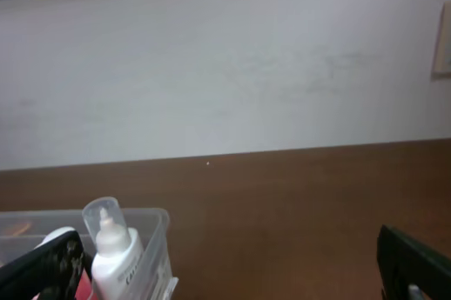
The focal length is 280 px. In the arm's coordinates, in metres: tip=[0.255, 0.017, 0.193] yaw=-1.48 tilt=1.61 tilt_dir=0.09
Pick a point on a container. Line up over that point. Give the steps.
Container: at (8, 233)
Where the gripper would land: below the picture
Gap right in the picture ≈ -0.281 m
Gap up in the picture ≈ 0.199 m
Picture right, in the arm's axes = (cos(yaw), sin(yaw)) = (cos(-1.48), sin(-1.48)) = (0.091, -0.996)
Picture up, in the arm's axes = (-sin(yaw), cos(yaw)) = (0.996, 0.091)
Move = gap right × picture right + gap up × picture up = -0.281 × (0.091, -0.996) + 0.199 × (0.996, 0.091) = (0.173, 0.298) m
Target = tip + move = (0.255, 0.017) + (0.173, 0.298) = (0.428, 0.315) m
Distance to move = √(0.173² + 0.298²) = 0.345 m
Already lined up (within 0.02 m)? 0.345 ≥ 0.02, so no
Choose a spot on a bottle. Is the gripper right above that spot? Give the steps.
Bottle: at (116, 240)
Where the gripper would land: below the picture
Gap right in the picture ≈ -0.106 m
Gap up in the picture ≈ 0.123 m
Picture right, in the arm's axes = (cos(yaw), sin(yaw)) = (cos(-1.48), sin(-1.48)) = (0.091, -0.996)
Picture up, in the arm's axes = (-sin(yaw), cos(yaw)) = (0.996, 0.091)
Move = gap right × picture right + gap up × picture up = -0.106 × (0.091, -0.996) + 0.123 × (0.996, 0.091) = (0.113, 0.117) m
Target = tip + move = (0.255, 0.017) + (0.113, 0.117) = (0.368, 0.134) m
Distance to move = √(0.113² + 0.117²) = 0.163 m
Lined up (within 0.02 m)? 0.163 ≥ 0.02, so no
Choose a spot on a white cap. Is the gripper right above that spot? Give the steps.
White cap: at (103, 216)
Where the gripper would land: below the picture
Gap right in the picture ≈ -0.113 m
Gap up in the picture ≈ 0.128 m
Picture right, in the arm's axes = (cos(yaw), sin(yaw)) = (cos(-1.48), sin(-1.48)) = (0.091, -0.996)
Picture up, in the arm's axes = (-sin(yaw), cos(yaw)) = (0.996, 0.091)
Move = gap right × picture right + gap up × picture up = -0.113 × (0.091, -0.996) + 0.128 × (0.996, 0.091) = (0.117, 0.124) m
Target = tip + move = (0.255, 0.017) + (0.117, 0.124) = (0.372, 0.141) m
Distance to move = √(0.117² + 0.124²) = 0.170 m
Lined up (within 0.02 m)? 0.170 ≥ 0.02, so no
